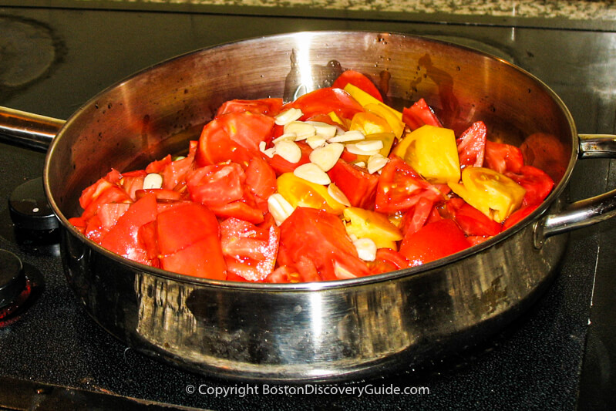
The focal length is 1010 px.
the yellow tomato chunk at <489, 192> distance from viewpoint	22 inches
distance from camera to the sliced garlic clove at <348, 136>	24 inches
